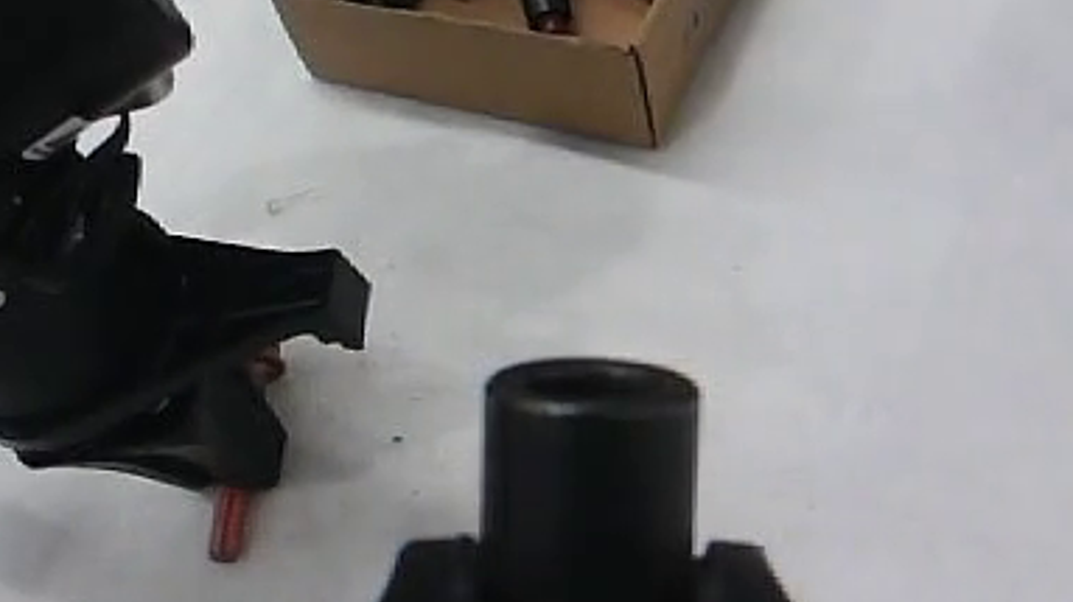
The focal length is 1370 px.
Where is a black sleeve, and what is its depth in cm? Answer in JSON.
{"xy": [589, 449], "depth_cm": 10.5}
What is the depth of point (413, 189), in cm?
51.1
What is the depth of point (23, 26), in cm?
27.9
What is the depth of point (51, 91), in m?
0.29
